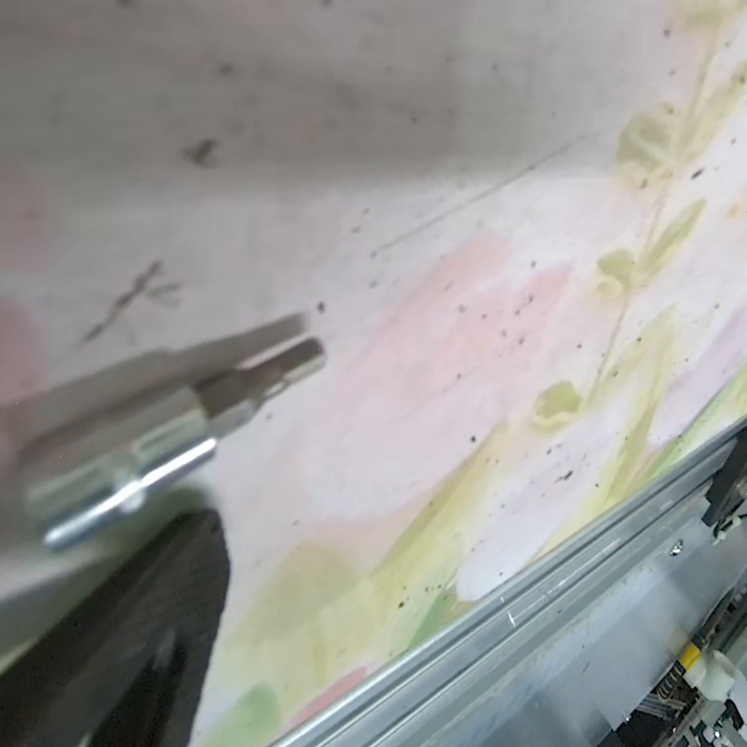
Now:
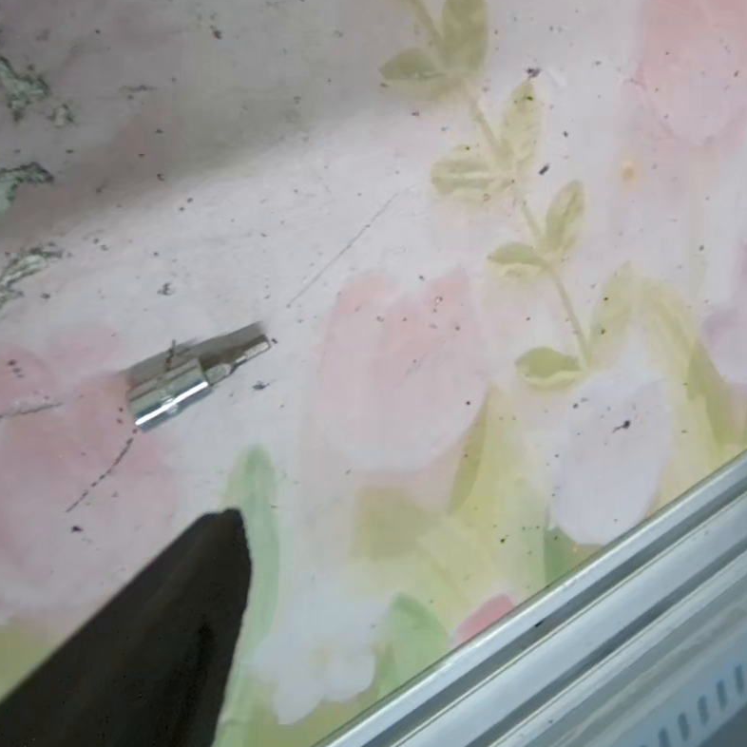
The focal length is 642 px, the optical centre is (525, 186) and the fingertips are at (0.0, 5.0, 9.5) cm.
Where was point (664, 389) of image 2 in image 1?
[612, 441]
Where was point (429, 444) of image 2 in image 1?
[403, 488]
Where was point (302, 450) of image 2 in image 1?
[262, 483]
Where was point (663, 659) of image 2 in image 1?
[448, 716]
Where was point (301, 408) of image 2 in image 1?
[295, 419]
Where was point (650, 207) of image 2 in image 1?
[720, 253]
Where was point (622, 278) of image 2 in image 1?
[660, 321]
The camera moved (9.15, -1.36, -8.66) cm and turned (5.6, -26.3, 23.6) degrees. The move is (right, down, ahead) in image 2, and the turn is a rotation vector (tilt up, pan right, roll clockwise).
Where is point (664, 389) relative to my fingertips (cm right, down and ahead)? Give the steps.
Match in image 1: (612, 441)
Lens distortion: small
Corrected for the turn = (612, 441) rotated by (-5.6, 26.3, -23.6) degrees = (1116, 444)
Shift in x = 1116 − 664 = 452 px
Pixels from centre = 1116 − 525 = 591 px
Depth = (focal length × move right − pixels from centre × move ahead) / shift = (642 × 9.15 − 591 × (-8.66)) / 452 = (5874.3 − (-5118.06)) / 452 = 10992.36 / 452 = 24.3 cm
Right of the camera ≈ 5.3 cm
Down from the camera ≈ 7.2 cm
Offset = (right, down, depth) − fingertips = (5.3, 7.2, 24.3) − (0.0, 5.0, 9.5) = (5.3, 2.2, 14.8) cm
Between the fingers? no
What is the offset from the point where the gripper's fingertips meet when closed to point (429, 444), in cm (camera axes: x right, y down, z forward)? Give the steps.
Match in image 1: (403, 488)
Lens distortion: small
Corrected for the turn = (403, 488) rotated by (-5.6, 26.3, -23.6) degrees = (863, 554)
Shift in x = 863 − 429 = 434 px
Pixels from centre = 863 − 525 = 338 px
Depth = (focal length × move right − pixels from centre × move ahead) / shift = (642 × 9.15 − 338 × (-8.66)) / 434 = (5874.3 − (-2927.08)) / 434 = 8801.38 / 434 = 20.3 cm
Right of the camera ≈ -3.1 cm
Down from the camera ≈ 7.7 cm
Offset = (right, down, depth) − fingertips = (-3.1, 7.7, 20.3) − (0.0, 5.0, 9.5) = (-3.1, 2.7, 10.8) cm
Between the fingers? no
